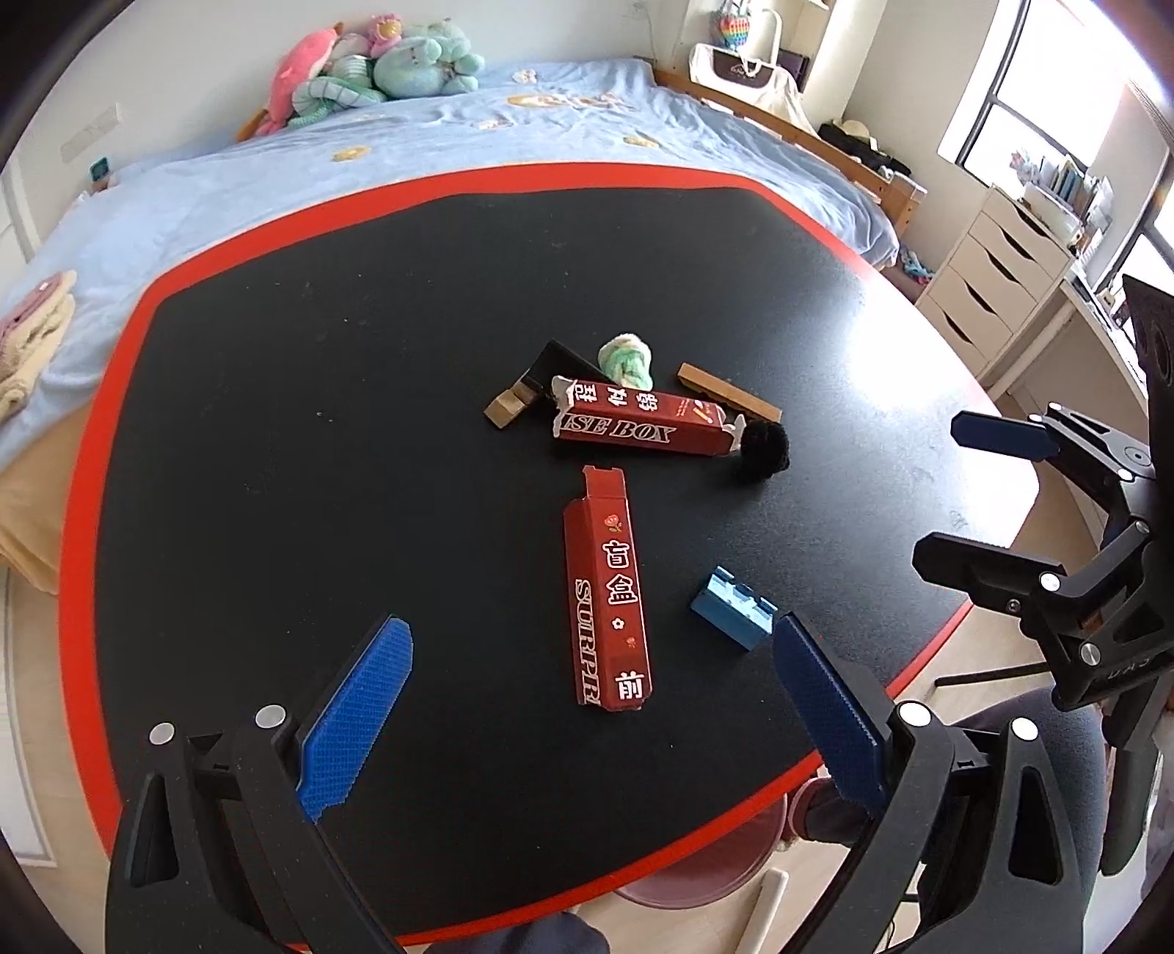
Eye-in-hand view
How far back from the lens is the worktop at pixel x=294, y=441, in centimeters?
about 18.4 centimeters

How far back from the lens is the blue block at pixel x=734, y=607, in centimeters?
about 16.3 centimeters

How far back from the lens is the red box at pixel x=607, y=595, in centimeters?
about 15.7 centimeters

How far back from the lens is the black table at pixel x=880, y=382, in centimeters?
about 27.4 centimeters

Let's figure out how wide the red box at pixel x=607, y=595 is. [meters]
about 0.026 meters

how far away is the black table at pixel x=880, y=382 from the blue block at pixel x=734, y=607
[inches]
about 9.0 inches

